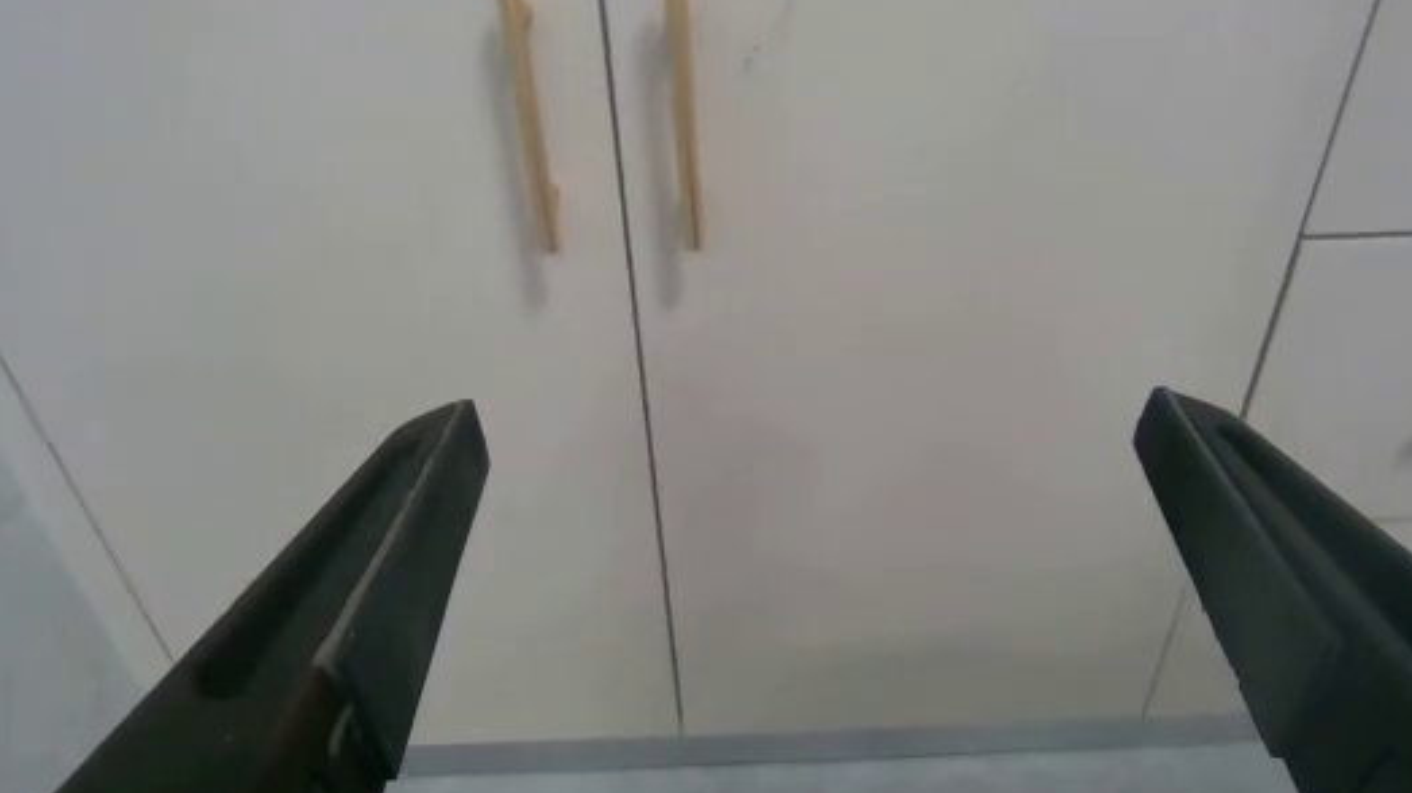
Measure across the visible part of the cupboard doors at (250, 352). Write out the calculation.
Real span ≈ 38.7 cm
Edge pixels: (4, 360), (632, 342)
Span in pixels = √((632 - 4)² + (360 - 342)²) = 628 px
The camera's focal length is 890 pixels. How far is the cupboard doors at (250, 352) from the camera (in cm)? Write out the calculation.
Distance from the camera = focal length × real span / span in pixels = 890 × 38.7 / 628 = 54.8 cm
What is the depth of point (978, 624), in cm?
69.2
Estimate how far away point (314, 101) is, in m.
0.457
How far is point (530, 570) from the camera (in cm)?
64.3
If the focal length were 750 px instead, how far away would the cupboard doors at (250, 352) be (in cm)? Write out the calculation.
Distance from the camera = focal length × real span / span in pixels = 750 × 38.7 / 628 = 46.2 cm
